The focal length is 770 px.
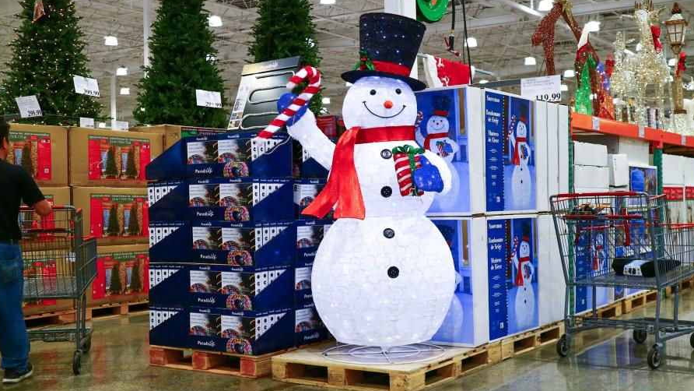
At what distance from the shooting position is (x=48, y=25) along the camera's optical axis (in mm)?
8507

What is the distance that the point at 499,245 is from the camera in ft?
16.3

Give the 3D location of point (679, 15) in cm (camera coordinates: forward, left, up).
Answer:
(1023, -446, 240)

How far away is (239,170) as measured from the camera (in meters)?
4.73

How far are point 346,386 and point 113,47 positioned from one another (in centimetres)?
2219

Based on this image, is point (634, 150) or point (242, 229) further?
point (634, 150)

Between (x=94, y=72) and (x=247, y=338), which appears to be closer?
(x=247, y=338)

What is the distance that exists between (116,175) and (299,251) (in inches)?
134

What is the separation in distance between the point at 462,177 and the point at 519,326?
122 cm

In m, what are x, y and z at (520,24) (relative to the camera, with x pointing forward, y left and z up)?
(22.28, -5.06, 4.97)

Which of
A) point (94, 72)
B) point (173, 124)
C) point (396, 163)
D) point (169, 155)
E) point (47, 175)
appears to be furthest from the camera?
point (94, 72)

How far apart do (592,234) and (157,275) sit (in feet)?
10.2

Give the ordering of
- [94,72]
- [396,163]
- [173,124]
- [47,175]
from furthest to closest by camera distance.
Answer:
[94,72] > [173,124] > [47,175] > [396,163]

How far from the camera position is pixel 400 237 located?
433 cm

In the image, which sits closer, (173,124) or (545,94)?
(545,94)

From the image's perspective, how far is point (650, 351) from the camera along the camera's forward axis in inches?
187

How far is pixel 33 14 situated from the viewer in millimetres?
8547

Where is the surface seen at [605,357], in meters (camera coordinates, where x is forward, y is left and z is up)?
(5.22, -1.77, -1.10)

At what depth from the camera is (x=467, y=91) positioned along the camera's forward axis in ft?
15.5

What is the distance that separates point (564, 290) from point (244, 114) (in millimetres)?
2752

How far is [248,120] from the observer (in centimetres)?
547

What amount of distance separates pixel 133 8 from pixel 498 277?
55.2 ft

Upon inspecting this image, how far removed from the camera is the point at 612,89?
30.5ft
